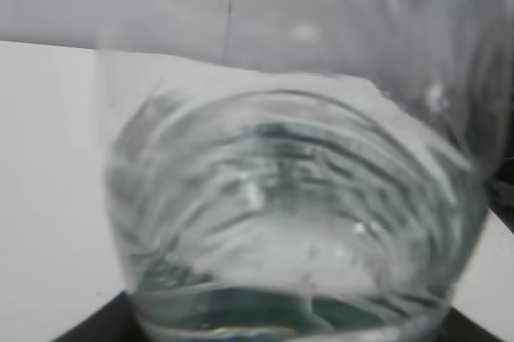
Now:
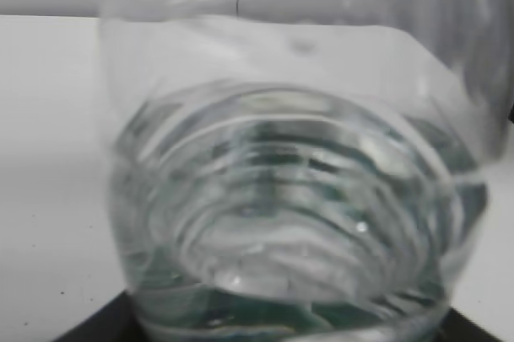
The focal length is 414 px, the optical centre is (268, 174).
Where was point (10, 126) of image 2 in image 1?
[41, 154]
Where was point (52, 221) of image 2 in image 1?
[94, 237]
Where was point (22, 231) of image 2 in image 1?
[70, 244]
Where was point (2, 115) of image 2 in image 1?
[32, 143]
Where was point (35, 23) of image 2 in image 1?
[44, 54]
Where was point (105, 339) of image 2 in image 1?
on the gripper
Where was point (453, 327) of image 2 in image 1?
on the gripper
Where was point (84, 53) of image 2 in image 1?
[95, 87]
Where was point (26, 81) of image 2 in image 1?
[47, 111]
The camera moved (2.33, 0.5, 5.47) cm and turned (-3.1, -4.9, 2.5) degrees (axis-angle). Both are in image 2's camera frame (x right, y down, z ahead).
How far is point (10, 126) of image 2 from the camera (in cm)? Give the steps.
Match in image 1: (41, 154)
Lens distortion: small
With the camera's turn undone = (41, 154) rotated by (3.1, 4.9, -2.5) degrees = (83, 142)
Shift in x = 83 - 10 = 73 px
Pixels from centre = 83 - 268 = -185 px
Depth = (focal length * move right - pixels from centre * move ahead) / shift = (414 * 2.33 - (-185) * 5.47) / 73 = (964.62 - (-1011.95)) / 73 = 1976.57 / 73 = 27.1 cm
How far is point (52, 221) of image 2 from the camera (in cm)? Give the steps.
Match in image 1: (94, 237)
Lens distortion: small
With the camera's turn undone = (94, 237) rotated by (3.1, 4.9, -2.5) degrees = (138, 219)
Shift in x = 138 - 52 = 86 px
Pixels from centre = 138 - 268 = -130 px
Depth = (focal length * move right - pixels from centre * move ahead) / shift = (414 * 2.33 - (-130) * 5.47) / 86 = (964.62 - (-711.1)) / 86 = 1675.72 / 86 = 19.5 cm
